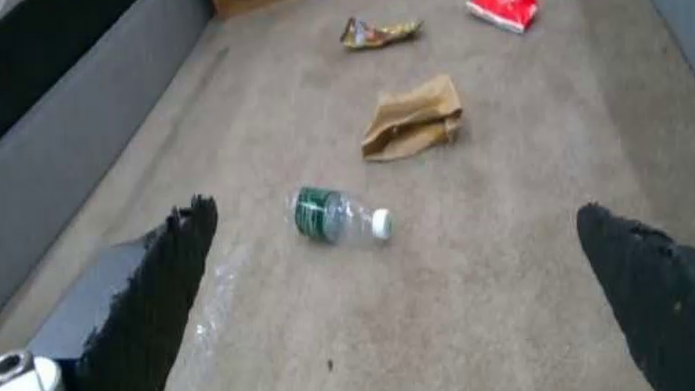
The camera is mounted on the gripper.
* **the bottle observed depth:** 65.9 cm
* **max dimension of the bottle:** 15.7 cm
